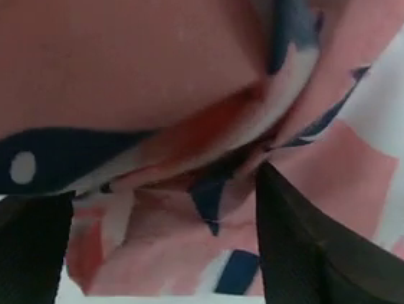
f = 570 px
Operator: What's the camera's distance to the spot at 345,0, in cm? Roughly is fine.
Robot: 12 cm
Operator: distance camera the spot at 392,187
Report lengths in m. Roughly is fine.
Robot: 0.17 m
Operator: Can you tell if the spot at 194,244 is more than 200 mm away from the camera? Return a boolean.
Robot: false
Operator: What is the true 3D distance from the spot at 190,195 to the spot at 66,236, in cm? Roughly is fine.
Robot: 3 cm
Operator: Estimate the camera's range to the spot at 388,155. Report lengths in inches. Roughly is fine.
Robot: 7 in
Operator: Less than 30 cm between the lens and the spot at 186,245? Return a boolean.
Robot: true
